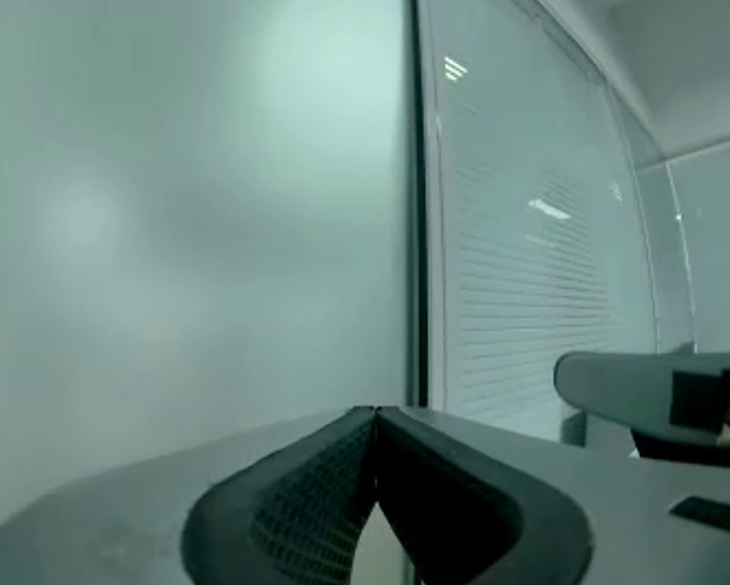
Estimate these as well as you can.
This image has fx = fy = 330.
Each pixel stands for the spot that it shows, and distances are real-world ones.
How much is the distance from pixel (567, 137) to pixel (170, 109)? Answer in a sentence.
=> The 3D distance between pixel (567, 137) and pixel (170, 109) comes to 39.2 inches.
At what distance from the camera does pixel (395, 252) appear? Answer in a sentence.
=> Along the camera's viewing axis, pixel (395, 252) is 18.0 inches out.
Find the distance between pixel (567, 137) and the camera. Answer in a sentence.
=> Pixel (567, 137) sits 32.2 inches from the camera.
With pixel (278, 310) as zero, what's the depth of pixel (645, 67)? Answer in a sentence.
=> Along the optical axis, pixel (645, 67) is offset behind pixel (278, 310) by 57.1 inches.
Along the viewing direction, how far away is pixel (170, 109)? Answer in a sentence.
=> Looking through the camera, pixel (170, 109) is about 12.0 inches away.
